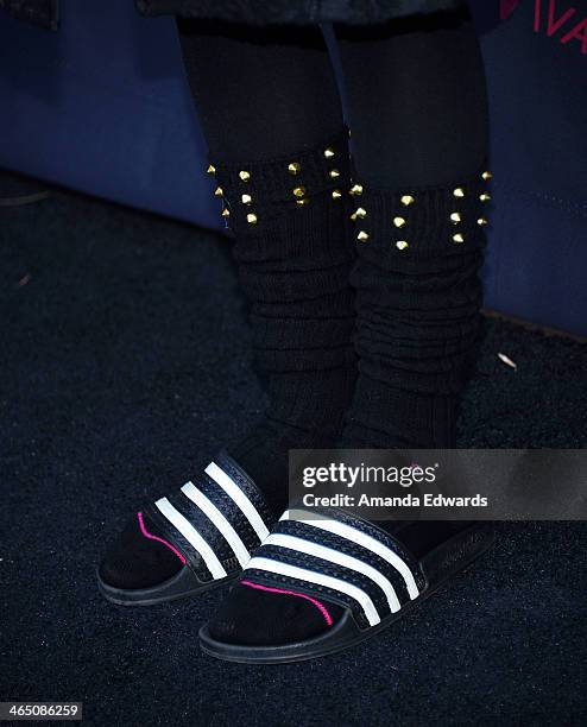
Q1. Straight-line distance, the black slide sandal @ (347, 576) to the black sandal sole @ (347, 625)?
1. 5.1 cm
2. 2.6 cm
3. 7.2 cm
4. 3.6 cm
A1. 4

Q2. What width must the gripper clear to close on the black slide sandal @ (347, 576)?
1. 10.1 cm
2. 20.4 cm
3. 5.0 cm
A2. 1

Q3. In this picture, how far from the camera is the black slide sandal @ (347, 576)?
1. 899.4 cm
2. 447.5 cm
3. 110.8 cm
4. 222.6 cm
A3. 3

